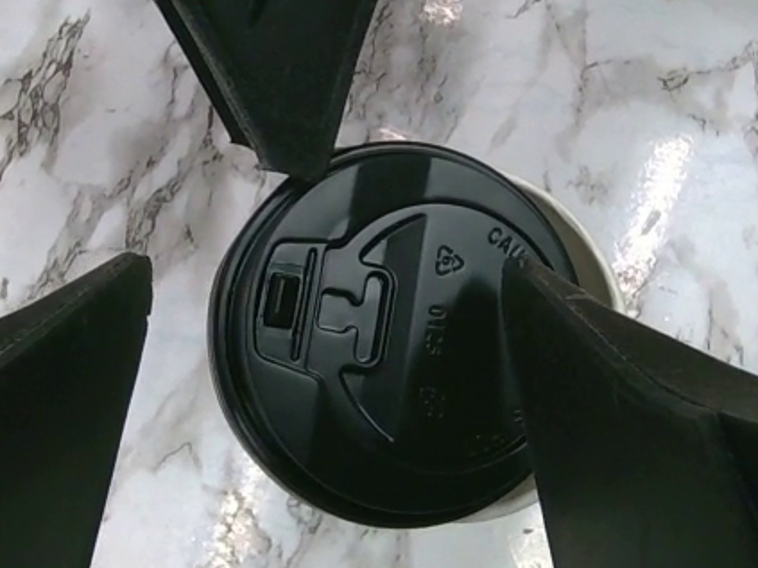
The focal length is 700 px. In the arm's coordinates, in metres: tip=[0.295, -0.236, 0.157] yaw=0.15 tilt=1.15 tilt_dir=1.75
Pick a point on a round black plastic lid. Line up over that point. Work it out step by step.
Round black plastic lid: pixel (359, 346)
Where the gripper would land: (330, 283)
Gap right in the image ≈ 0.006 m
Gap up in the image ≈ -0.014 m
Image right, in the arm's axes = (cos(yaw), sin(yaw)) = (cos(0.15), sin(0.15)) = (0.989, 0.149)
Image up, in the arm's axes = (-sin(yaw), cos(yaw)) = (-0.149, 0.989)
Move = gap right × image right + gap up × image up = 0.006 × (0.989, 0.149) + (-0.014) × (-0.149, 0.989) = (0.008, -0.013) m
Goal = tip + move = (0.295, -0.236) + (0.008, -0.013) = (0.303, -0.249) m
Distance to move = √(0.008² + (-0.013)²) = 0.015 m
Lined up already (within 0.02 m)? 0.015 < 0.02, so yes
